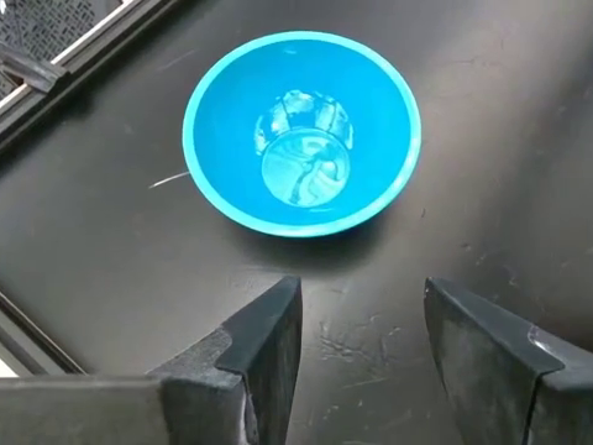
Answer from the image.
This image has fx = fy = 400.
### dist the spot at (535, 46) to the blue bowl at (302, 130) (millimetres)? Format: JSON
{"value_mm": 245}

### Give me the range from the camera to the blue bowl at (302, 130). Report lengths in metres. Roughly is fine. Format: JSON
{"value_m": 0.33}

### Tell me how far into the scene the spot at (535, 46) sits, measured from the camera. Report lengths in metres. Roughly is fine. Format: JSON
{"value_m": 0.37}

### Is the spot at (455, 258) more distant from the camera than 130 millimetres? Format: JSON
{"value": true}

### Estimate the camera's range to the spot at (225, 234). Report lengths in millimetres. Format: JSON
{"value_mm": 320}

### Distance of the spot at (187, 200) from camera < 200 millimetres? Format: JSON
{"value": false}

